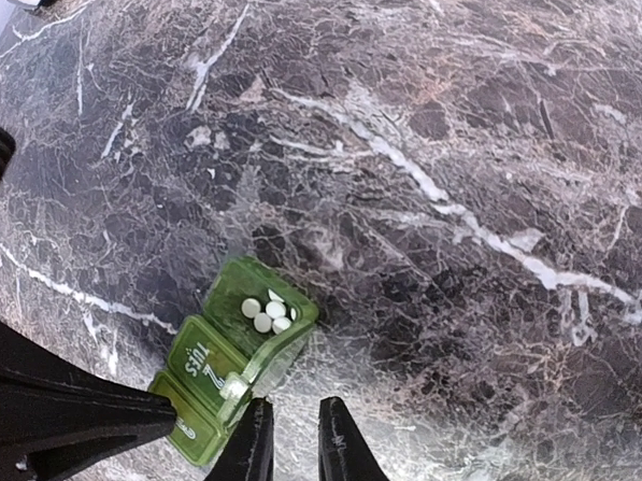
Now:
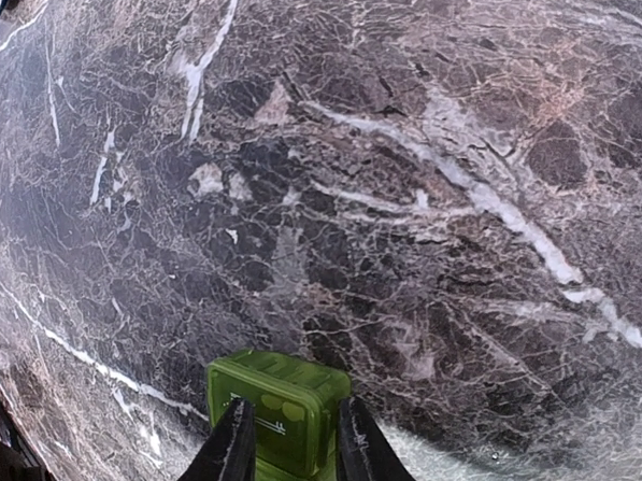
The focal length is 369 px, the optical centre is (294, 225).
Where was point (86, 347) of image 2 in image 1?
[68, 278]
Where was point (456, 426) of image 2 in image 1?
[360, 312]
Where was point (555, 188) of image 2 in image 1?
[427, 140]
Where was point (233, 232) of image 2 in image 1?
[212, 171]
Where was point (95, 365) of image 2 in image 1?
[72, 294]
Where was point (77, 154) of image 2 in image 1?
[97, 121]
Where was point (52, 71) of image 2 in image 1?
[83, 59]
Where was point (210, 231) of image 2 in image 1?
[195, 171]
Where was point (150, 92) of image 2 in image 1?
[167, 78]
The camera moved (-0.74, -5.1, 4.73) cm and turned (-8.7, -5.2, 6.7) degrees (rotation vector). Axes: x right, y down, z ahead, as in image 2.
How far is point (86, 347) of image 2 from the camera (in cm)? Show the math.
Same point in image 1: (68, 278)
Lens distortion: too large to triangulate
Depth by eye: about 17.8 cm
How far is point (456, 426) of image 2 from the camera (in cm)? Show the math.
Same point in image 1: (360, 312)
Lens distortion: too large to triangulate
Depth by eye: about 9.1 cm
